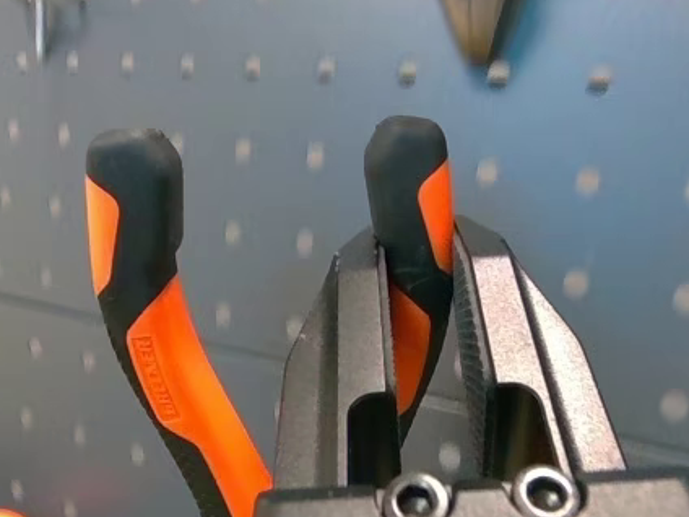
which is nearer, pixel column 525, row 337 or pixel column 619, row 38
pixel column 525, row 337
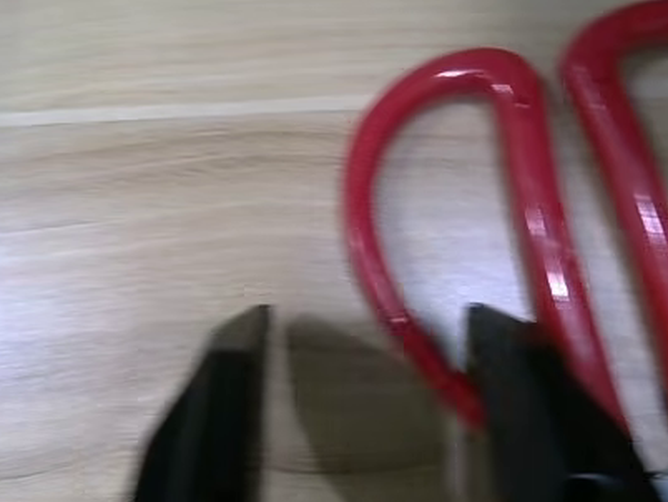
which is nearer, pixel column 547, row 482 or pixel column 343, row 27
pixel column 547, row 482
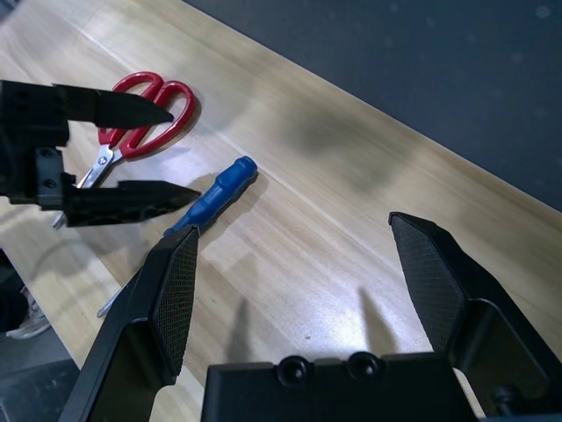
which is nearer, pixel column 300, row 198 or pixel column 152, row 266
pixel column 152, row 266
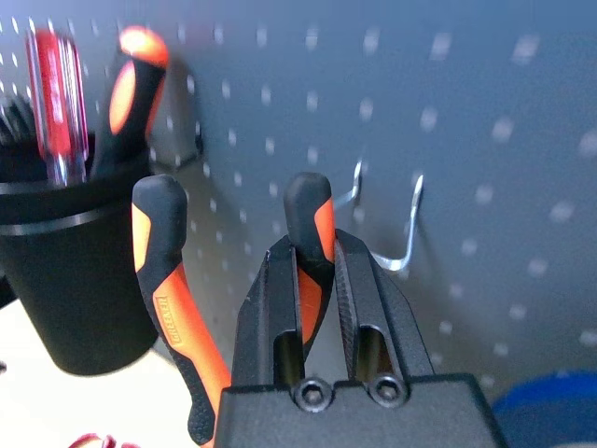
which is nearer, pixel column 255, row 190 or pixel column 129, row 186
pixel column 129, row 186
